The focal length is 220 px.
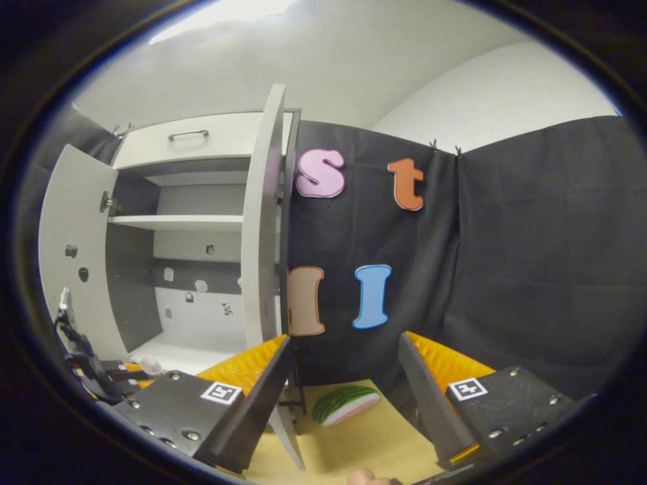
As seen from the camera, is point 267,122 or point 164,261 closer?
point 267,122

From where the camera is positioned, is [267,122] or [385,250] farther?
[385,250]

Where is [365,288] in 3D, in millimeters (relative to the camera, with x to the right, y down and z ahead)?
(165, 207, 825)

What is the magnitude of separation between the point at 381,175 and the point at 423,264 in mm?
459

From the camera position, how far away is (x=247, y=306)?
0.583 ft

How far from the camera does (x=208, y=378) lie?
0.080 metres

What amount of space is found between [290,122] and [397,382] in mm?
1313

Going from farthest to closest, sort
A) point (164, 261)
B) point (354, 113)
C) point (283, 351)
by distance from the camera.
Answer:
1. point (354, 113)
2. point (164, 261)
3. point (283, 351)

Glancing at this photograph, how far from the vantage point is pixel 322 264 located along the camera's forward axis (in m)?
0.803

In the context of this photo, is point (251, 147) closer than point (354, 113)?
Yes

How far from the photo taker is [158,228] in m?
0.566

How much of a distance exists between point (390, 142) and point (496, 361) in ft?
3.848

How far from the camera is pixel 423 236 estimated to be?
839 mm

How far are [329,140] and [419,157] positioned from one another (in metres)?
0.438

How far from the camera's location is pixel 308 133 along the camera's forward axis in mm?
819

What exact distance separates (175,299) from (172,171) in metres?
0.482

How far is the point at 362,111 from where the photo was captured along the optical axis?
174.7cm

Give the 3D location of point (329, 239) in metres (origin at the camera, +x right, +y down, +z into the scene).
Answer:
(0.024, -0.013, 0.805)

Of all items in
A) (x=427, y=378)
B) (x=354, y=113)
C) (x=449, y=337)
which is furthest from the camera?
(x=354, y=113)

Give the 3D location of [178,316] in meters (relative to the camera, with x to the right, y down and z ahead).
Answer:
(-0.527, 0.291, 0.612)

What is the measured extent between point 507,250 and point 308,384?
3.494 feet

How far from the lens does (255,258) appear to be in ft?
0.594

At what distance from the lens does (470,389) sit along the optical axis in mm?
53
